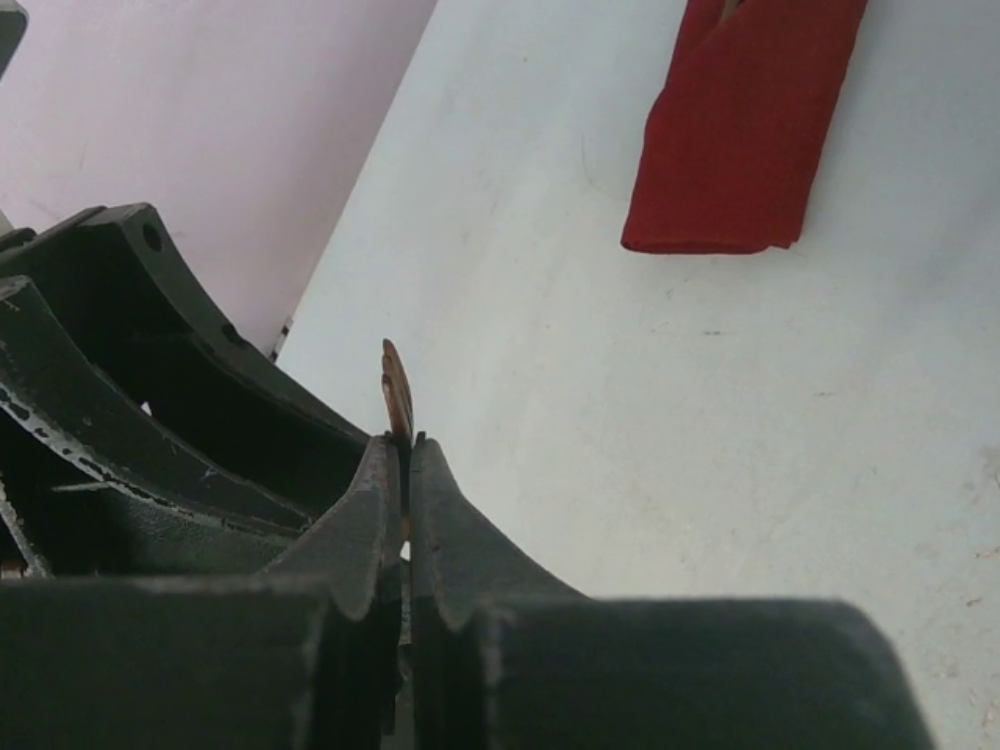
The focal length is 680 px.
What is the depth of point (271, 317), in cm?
73.6
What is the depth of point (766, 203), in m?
0.31
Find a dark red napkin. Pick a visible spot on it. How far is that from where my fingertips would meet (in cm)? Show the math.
Where the fingertips would meet: at (406, 452), depth: about 14.9 cm
Dark red napkin: at (746, 125), depth: about 31.8 cm
Forward = object depth - fingertip depth = 31.8 - 14.9 = 16.9 cm
Right of the fingertips: about 16.0 cm
Down from the fingertips: about -13.6 cm
Total distance = sqrt(forward^2 + right^2 + down^2) = sqrt(16.9^2 + 16.0^2 + (-13.6)^2) = 27.0 cm
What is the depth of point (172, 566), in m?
0.14
